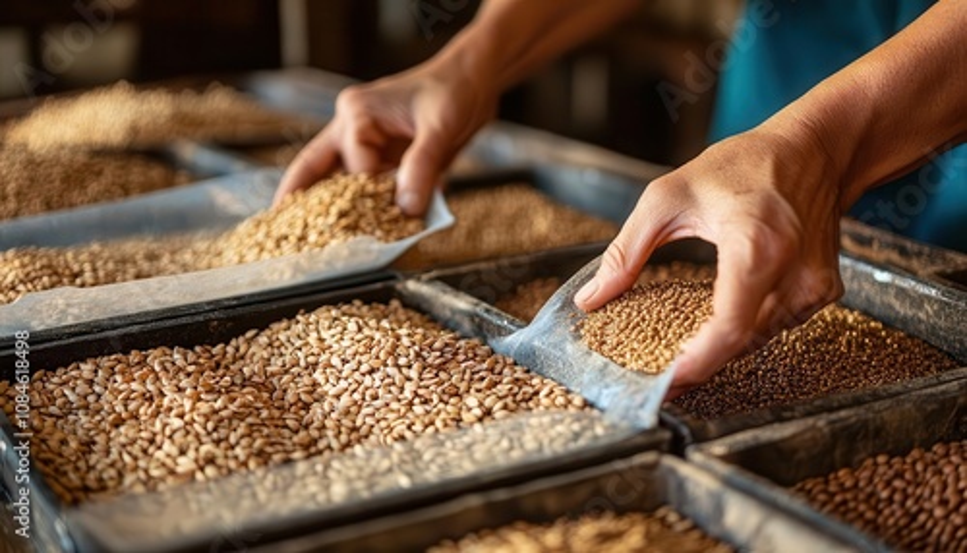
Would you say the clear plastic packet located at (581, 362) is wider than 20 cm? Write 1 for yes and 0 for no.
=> 0
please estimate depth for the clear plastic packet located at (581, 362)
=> Roughly 88.2 cm
